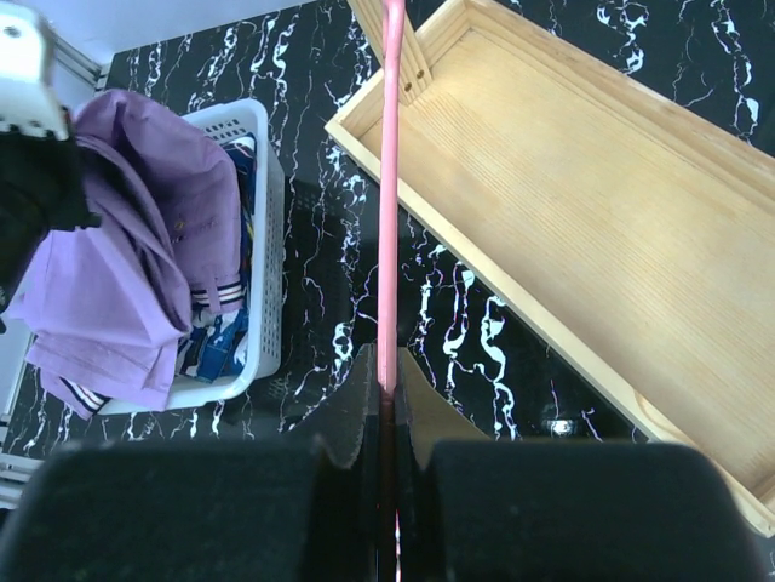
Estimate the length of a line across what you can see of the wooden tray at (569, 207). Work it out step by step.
Real size ≈ 24.0 cm
Edge pixels: (541, 334), (719, 128)
Apparent size = √((719 − 541)² + (334 − 128)²) = 272 px
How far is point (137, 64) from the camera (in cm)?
83.2
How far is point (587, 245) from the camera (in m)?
0.470
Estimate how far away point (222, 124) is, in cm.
57.8
